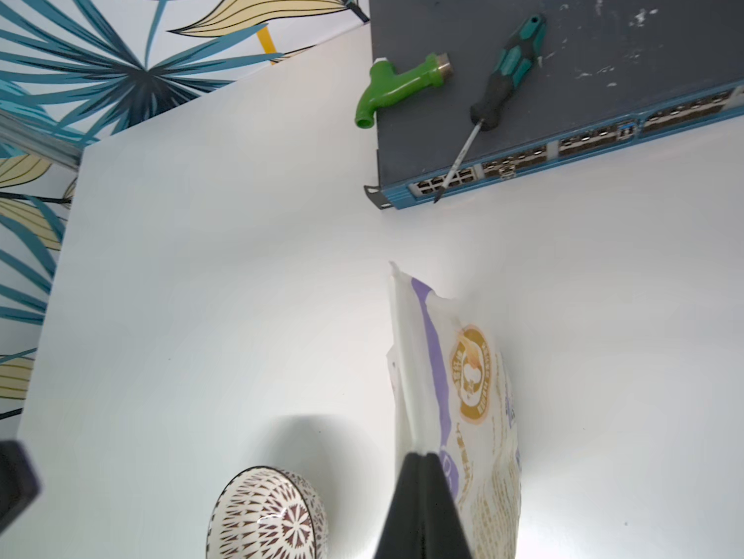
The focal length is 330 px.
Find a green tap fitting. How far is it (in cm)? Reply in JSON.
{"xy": [392, 87], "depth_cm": 33.0}
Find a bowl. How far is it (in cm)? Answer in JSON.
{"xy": [267, 535], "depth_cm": 31.6}
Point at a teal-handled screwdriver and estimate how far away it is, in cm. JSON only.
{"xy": [521, 50], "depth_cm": 27.9}
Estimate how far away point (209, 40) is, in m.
0.487
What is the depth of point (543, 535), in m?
0.257
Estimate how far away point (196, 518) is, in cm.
36.8
